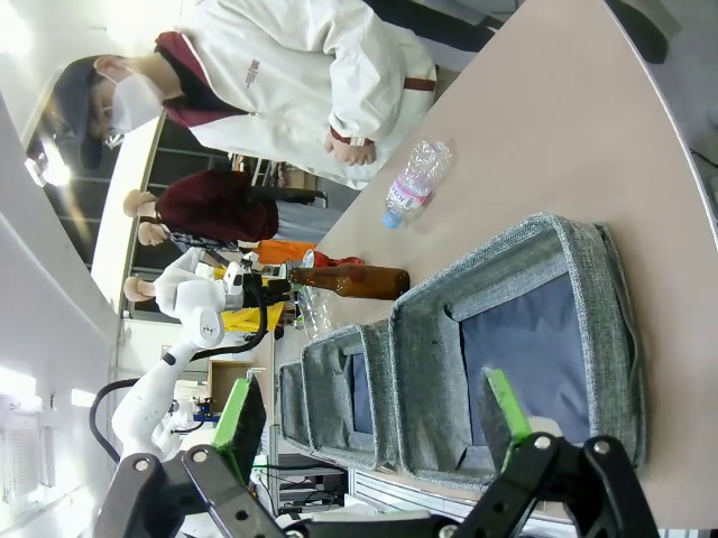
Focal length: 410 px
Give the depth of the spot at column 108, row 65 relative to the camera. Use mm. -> approximately 612 millimetres
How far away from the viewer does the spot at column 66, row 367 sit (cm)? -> approximately 324.3 centimetres
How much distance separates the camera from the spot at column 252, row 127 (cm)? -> approximately 78.2 centimetres
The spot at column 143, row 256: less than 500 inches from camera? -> yes
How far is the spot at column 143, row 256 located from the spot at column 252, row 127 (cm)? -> approximately 610.6 centimetres
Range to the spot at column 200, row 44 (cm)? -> approximately 66.4 centimetres
